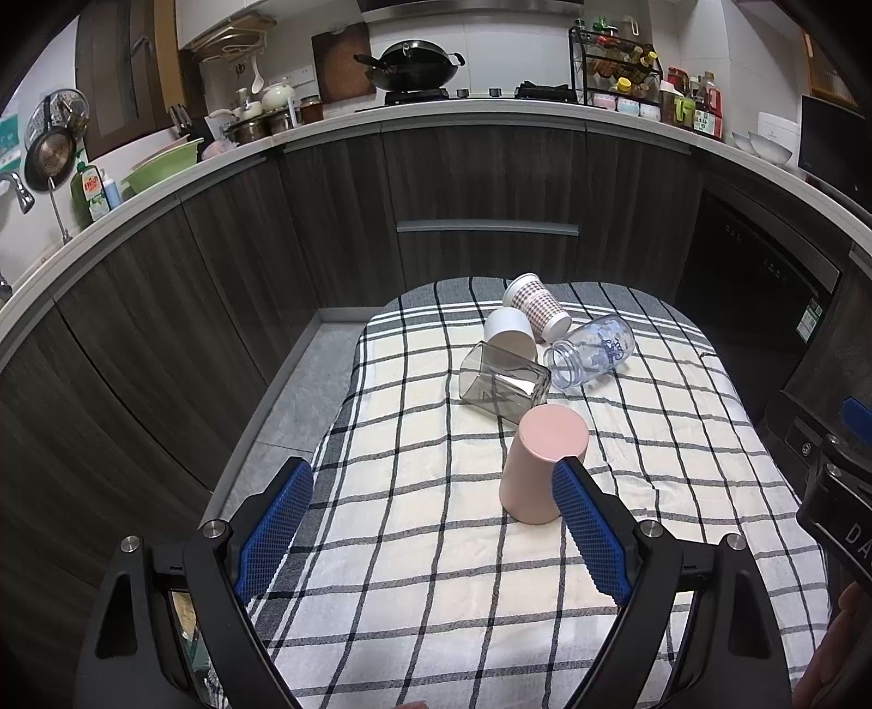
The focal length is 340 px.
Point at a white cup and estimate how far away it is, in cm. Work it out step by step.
Location: (507, 326)
Edge pixels: (486, 319), (534, 339)
Size in pixels = √((534 - 486)² + (339 - 319)²) = 52 px
Actual size ≈ 6.9 cm
Depth = focal length · actual size / size in pixels = 340 · 6.9 / 52 = 45.1 cm
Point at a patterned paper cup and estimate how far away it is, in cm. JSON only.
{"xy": [525, 294], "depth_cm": 47.6}
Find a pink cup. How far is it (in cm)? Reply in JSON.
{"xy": [549, 434], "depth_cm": 24.7}
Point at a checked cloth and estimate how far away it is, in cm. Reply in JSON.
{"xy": [407, 589], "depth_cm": 25.6}
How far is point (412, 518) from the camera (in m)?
0.313
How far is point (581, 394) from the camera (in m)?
0.407
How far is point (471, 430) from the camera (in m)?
0.386
